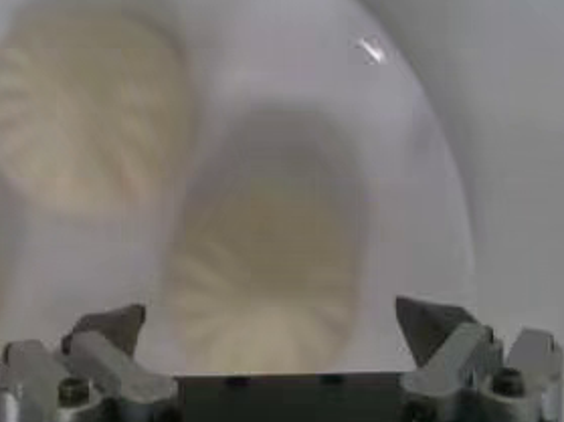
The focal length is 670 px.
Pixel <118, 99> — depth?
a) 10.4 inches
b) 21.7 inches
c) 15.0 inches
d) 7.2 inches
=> a) 10.4 inches
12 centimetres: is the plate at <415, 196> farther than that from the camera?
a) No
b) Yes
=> b) Yes
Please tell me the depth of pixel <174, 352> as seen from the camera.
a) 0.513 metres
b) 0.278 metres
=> b) 0.278 metres
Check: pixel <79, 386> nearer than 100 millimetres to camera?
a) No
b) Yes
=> a) No
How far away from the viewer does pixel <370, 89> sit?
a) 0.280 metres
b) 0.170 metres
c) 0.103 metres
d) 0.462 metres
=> a) 0.280 metres
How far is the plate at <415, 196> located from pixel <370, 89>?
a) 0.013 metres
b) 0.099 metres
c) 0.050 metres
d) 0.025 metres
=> c) 0.050 metres
